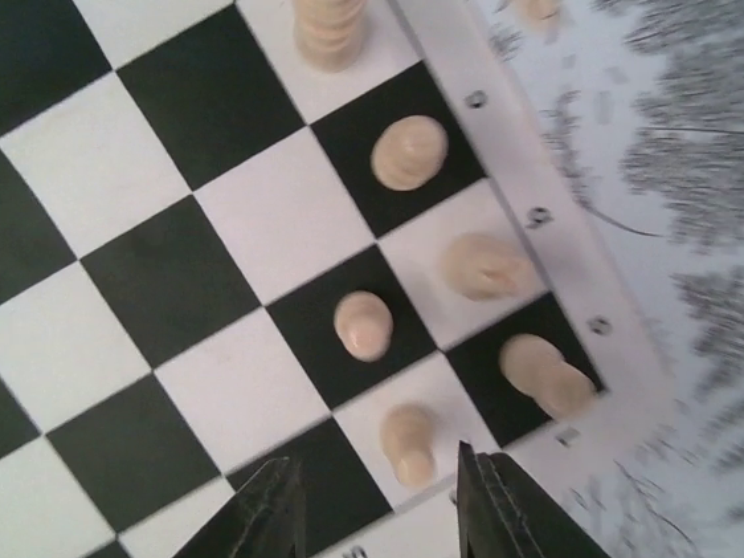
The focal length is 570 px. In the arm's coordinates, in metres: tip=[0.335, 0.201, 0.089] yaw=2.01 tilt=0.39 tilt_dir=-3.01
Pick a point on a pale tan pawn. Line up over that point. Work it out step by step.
Pale tan pawn: pixel (542, 374)
Where the gripper would land: (367, 384)
Offset right in the image ≈ 0.043 m
Offset up in the image ≈ 0.007 m
Image right, in the arm's axes = (cos(yaw), sin(yaw)) = (cos(2.01), sin(2.01)) = (-0.425, 0.905)
Image up, in the arm's axes = (-sin(yaw), cos(yaw)) = (-0.905, -0.425)
Move = offset right * image right + offset up * image up = 0.043 * (-0.425, 0.905) + 0.007 * (-0.905, -0.425) = (-0.025, 0.036) m
Target = tip + move = (0.335, 0.201) + (-0.025, 0.036) = (0.310, 0.237) m
Distance to move = sqrt((-0.025)^2 + 0.036^2) = 0.044 m
Lined up to begin with (within 0.02 m)? 0.044 >= 0.02, so no
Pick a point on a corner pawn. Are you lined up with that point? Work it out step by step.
Corner pawn: pixel (486, 271)
Where the gripper would land: (367, 384)
Offset right in the image ≈ 0.025 m
Offset up in the image ≈ 0.035 m
Image right, in the arm's axes = (cos(yaw), sin(yaw)) = (cos(2.01), sin(2.01)) = (-0.425, 0.905)
Image up, in the arm's axes = (-sin(yaw), cos(yaw)) = (-0.905, -0.425)
Move = offset right * image right + offset up * image up = 0.025 * (-0.425, 0.905) + 0.035 * (-0.905, -0.425) = (-0.042, 0.008) m
Target = tip + move = (0.335, 0.201) + (-0.042, 0.008) = (0.293, 0.209) m
Distance to move = sqrt((-0.042)^2 + 0.008^2) = 0.043 m
Lined up (within 0.02 m)? 0.043 >= 0.02, so no
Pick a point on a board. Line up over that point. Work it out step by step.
Board: pixel (109, 208)
Where the gripper would land: (367, 384)
Offset right in the image ≈ -0.071 m
Offset up in the image ≈ 0.052 m
Image right, in the arm's axes = (cos(yaw), sin(yaw)) = (cos(2.01), sin(2.01)) = (-0.425, 0.905)
Image up, in the arm's axes = (-sin(yaw), cos(yaw)) = (-0.905, -0.425)
Move = offset right * image right + offset up * image up = -0.071 * (-0.425, 0.905) + 0.052 * (-0.905, -0.425) = (-0.017, -0.086) m
Target = tip + move = (0.335, 0.201) + (-0.017, -0.086) = (0.318, 0.115) m
Distance to move = sqrt((-0.017)^2 + (-0.086)^2) = 0.088 m
Lined up to begin with (within 0.02 m)? 0.088 >= 0.02, so no
